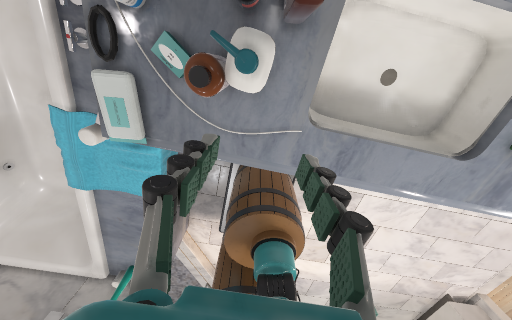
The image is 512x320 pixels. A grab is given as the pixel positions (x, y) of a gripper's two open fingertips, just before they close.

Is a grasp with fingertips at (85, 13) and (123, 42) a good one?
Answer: Yes

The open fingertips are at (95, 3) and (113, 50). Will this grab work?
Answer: No

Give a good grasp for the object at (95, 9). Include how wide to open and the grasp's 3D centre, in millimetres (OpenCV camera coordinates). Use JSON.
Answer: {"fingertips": [[86, 30], [124, 39]], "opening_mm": 76, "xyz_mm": [-316, -263, 402]}

